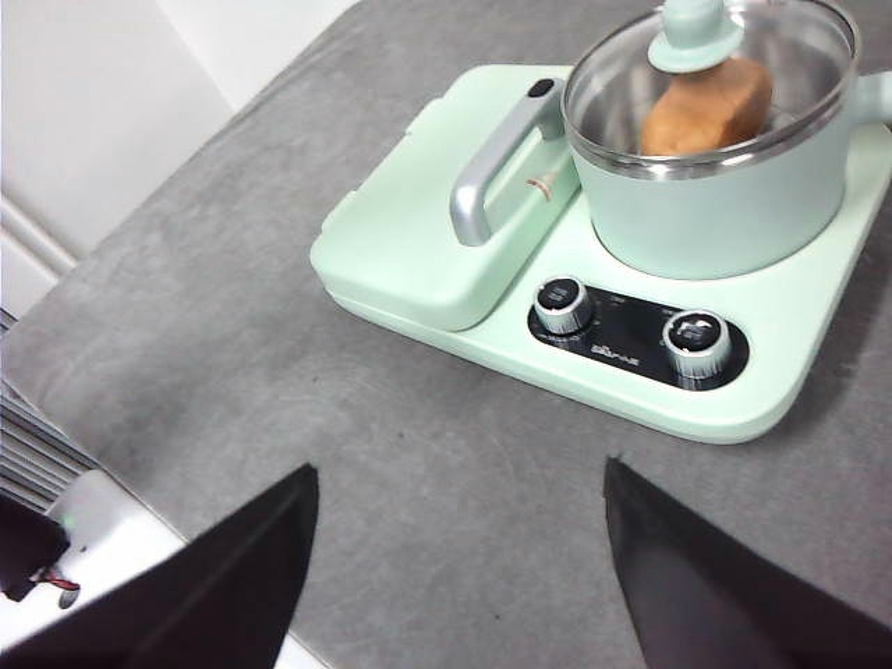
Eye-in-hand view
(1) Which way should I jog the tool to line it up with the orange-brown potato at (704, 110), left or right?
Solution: Right.
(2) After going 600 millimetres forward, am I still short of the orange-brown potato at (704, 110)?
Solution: No.
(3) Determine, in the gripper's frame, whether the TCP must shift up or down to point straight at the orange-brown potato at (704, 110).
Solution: Up.
